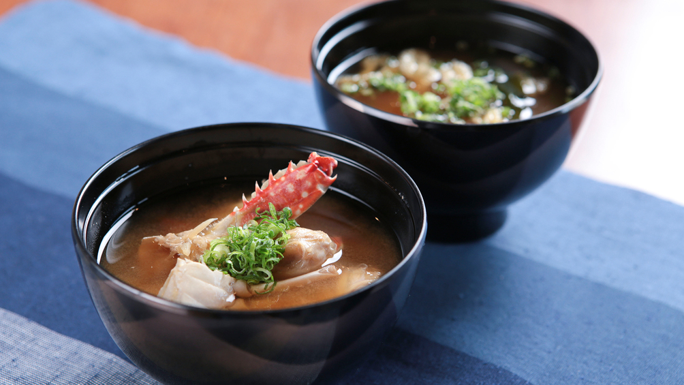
point-to-point distance the chopped green onion near (252, 247)–the miso soup near (218, 203) (inches) ... 2.2
Euclidean distance the white crab meat near (201, 285) to the shellfish piece near (270, 191) (inches) ... 2.1
camera-nearest of the chopped green onion near (252, 247) and the miso soup near (218, 203) ... chopped green onion
the black bowl rim near (232, 313)/the shellfish piece near (270, 191) closer to camera ... black bowl rim
measured distance the black bowl rim near (232, 313) to the point at (447, 313) (inches) ... 5.1
Euclidean the point at (24, 327)–the point at (55, 210) (inches) ... 3.1
depth reading for the white crab meat near (201, 285) (inches) ... 12.7
